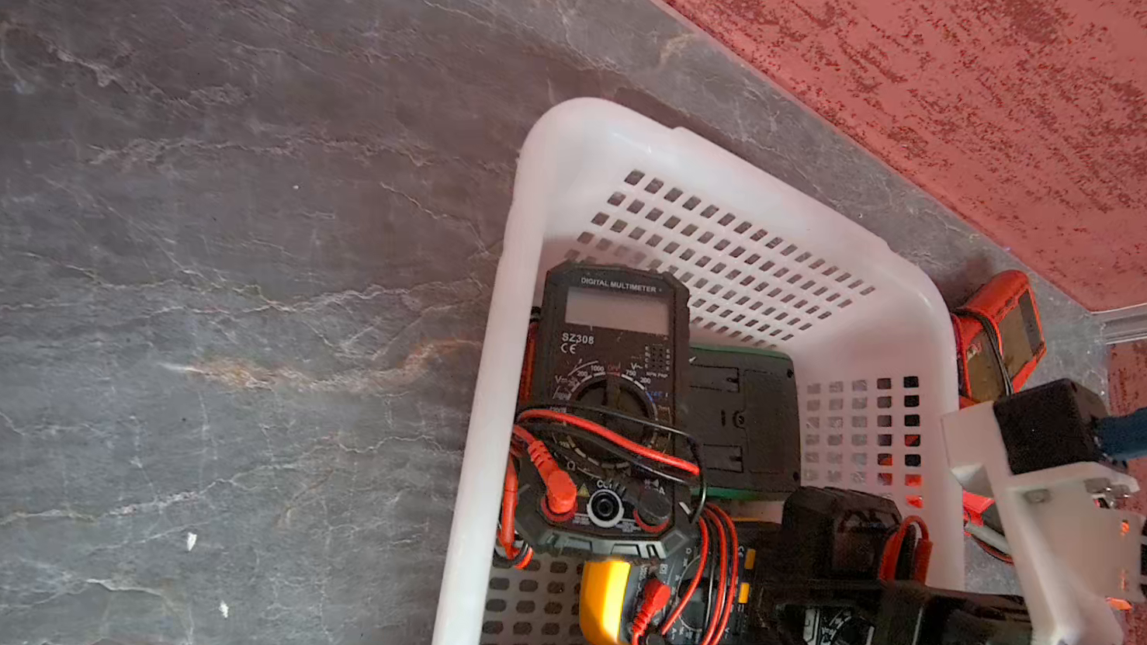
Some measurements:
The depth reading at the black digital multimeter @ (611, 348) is 0.218 meters.
